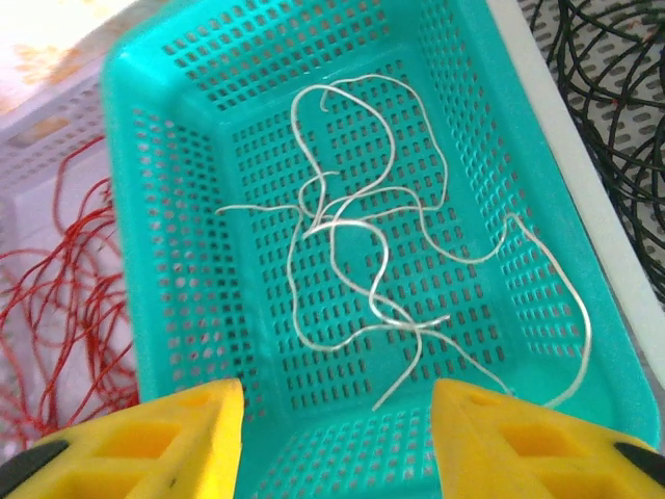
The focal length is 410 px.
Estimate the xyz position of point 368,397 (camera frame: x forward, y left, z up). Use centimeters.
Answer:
(30.4, -2.4, -11.4)

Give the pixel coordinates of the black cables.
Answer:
(613,94)

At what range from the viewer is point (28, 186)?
453 millimetres

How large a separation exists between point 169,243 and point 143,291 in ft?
0.15

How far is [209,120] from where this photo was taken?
0.37 meters

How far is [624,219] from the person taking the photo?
26.6 centimetres

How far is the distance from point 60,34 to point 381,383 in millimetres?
368

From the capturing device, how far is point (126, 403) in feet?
1.20

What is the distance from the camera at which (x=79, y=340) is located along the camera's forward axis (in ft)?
1.32

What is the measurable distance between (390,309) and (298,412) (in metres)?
0.11

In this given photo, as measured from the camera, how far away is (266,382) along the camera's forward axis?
326mm

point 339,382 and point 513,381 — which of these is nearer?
point 513,381

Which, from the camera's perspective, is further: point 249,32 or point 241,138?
point 241,138

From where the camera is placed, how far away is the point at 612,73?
0.28 m

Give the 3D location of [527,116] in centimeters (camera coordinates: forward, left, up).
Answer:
(20.1, -9.5, 6.4)

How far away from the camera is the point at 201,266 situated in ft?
1.03

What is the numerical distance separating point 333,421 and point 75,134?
0.37m

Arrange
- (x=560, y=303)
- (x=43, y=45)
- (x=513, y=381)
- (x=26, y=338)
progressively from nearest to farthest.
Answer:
(x=560, y=303)
(x=513, y=381)
(x=43, y=45)
(x=26, y=338)

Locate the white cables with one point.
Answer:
(333, 224)
